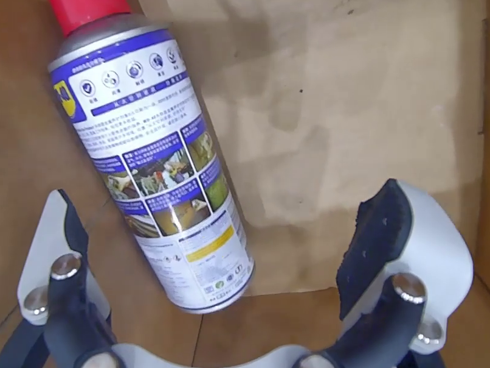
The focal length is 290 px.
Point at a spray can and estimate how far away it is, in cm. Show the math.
Pixel: (146, 147)
Edge pixels: (88, 154), (202, 109)
Apparent size = √((202 - 88)² + (154 - 109)²) = 123 px
Actual size ≈ 5.9 cm
Depth = focal length × actual size / apparent size = 290 × 5.9 / 123 = 13.9 cm
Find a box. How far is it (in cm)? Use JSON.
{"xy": [359, 17], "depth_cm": 14.7}
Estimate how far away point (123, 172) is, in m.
0.14
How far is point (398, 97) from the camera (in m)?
0.16
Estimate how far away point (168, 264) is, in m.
0.16
